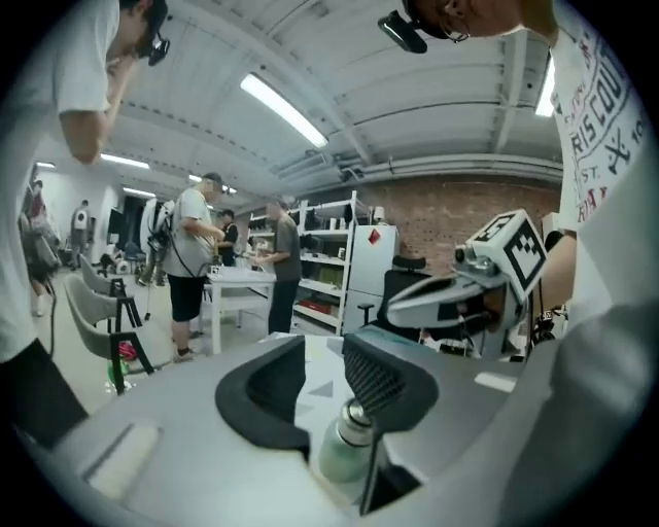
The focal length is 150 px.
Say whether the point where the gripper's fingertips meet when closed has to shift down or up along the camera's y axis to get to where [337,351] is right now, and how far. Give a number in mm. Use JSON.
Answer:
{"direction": "down", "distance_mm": 248}

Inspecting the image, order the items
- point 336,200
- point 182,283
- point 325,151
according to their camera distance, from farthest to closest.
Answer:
point 336,200, point 325,151, point 182,283

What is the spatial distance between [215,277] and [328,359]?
1028 mm

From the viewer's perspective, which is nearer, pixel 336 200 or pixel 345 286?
pixel 345 286

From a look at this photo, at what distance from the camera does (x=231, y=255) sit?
229.8 centimetres

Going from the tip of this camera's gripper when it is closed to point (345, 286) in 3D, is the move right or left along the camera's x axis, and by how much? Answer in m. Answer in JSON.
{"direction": "right", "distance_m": 0.261}

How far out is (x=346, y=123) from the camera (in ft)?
5.272

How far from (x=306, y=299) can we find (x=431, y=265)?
2.275 m

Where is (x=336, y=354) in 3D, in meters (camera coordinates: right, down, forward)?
(0.034, 0.301, 0.445)

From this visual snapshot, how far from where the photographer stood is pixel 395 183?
2.351m

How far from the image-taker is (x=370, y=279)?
1882mm

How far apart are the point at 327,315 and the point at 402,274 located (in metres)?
1.257

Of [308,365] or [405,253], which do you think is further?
[405,253]

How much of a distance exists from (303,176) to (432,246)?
8.637 ft

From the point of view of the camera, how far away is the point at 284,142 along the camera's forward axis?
2273mm

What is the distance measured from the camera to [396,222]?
2320 millimetres

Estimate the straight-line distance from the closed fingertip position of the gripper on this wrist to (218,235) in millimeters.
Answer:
1317

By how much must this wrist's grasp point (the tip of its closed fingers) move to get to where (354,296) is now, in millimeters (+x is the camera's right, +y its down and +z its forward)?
(378, 435, 1878)

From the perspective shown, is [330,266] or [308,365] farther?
[330,266]

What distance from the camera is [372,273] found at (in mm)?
1868

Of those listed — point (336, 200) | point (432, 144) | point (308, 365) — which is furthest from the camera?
point (336, 200)

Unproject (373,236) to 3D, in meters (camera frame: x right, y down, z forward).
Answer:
(0.603, -0.302, 1.887)

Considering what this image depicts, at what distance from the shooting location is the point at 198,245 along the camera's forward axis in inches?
38.81

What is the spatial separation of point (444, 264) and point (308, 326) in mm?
2186

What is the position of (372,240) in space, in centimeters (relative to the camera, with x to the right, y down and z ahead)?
(59.0, -25.1, 189.4)

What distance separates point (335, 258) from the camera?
2.246 metres

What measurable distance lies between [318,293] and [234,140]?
3.325 m
